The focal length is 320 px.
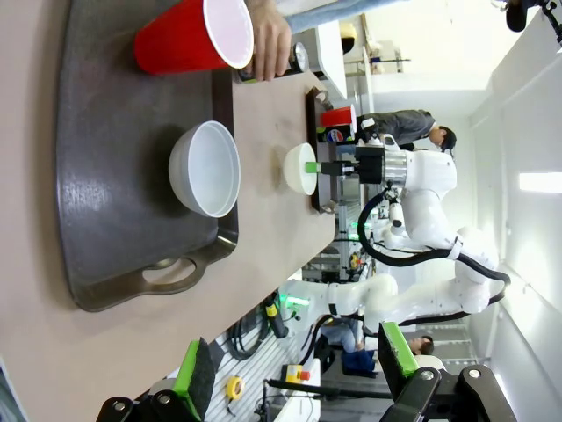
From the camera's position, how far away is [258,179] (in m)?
0.600

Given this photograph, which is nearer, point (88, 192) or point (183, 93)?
point (88, 192)

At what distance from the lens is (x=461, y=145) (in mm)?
4267

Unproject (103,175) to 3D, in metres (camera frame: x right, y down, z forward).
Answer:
(-0.167, -0.038, 0.267)

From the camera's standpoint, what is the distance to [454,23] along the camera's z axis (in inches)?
127.16

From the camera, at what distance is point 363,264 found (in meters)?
2.905

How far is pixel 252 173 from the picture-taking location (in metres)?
0.574

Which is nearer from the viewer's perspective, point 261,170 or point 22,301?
point 22,301

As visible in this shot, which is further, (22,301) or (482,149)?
(482,149)

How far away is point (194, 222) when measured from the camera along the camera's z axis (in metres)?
0.408

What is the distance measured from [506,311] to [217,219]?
3.861 meters

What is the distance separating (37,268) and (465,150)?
516.3cm

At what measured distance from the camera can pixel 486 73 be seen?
332.5 cm

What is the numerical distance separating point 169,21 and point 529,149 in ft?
11.175

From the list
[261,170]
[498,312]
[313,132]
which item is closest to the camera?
[261,170]

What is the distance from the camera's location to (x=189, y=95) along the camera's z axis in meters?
0.388

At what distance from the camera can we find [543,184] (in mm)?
2198

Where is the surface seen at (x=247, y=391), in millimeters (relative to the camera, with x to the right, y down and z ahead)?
(-99, 518, 840)

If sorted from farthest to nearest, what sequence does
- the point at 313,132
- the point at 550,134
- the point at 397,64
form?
the point at 397,64 → the point at 550,134 → the point at 313,132

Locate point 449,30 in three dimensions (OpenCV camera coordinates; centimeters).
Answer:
(224.6, -247.3, 332.3)

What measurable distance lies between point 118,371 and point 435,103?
188.32 inches

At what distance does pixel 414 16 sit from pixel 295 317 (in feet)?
13.595

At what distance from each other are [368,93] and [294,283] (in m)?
3.275
